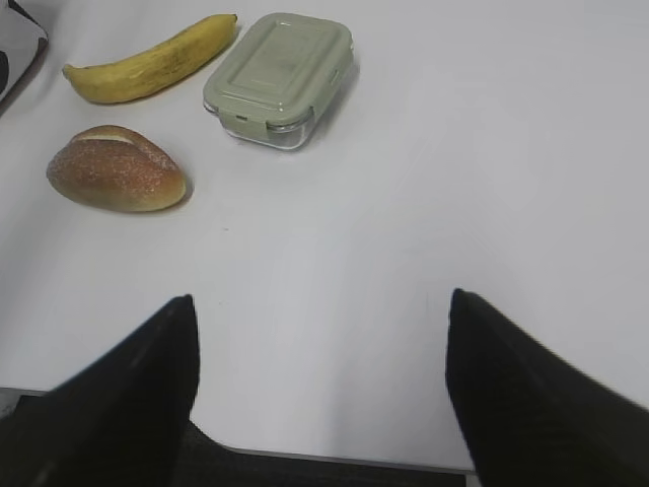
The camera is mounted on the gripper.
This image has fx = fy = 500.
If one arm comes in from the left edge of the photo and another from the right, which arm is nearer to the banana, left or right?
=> left
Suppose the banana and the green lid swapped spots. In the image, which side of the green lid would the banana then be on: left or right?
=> right
